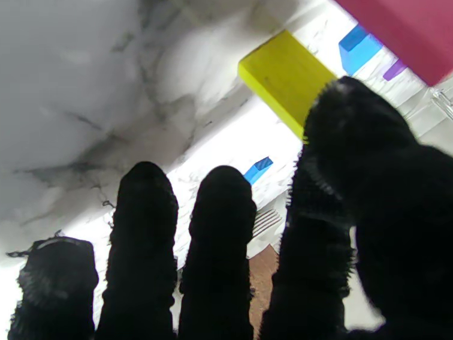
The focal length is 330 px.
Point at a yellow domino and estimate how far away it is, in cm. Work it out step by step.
Pixel: (284, 78)
Edges: (267, 105), (315, 56)
Apparent span = sqrt((315 - 267)^2 + (105 - 56)^2) = 69 px
Actual span: about 2.1 cm
Distance from the camera = focal length * actual span / apparent span = 330 * 2.1 / 69 = 10.0 cm
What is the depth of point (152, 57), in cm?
7.5
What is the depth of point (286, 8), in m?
0.09
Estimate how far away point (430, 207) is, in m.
0.04
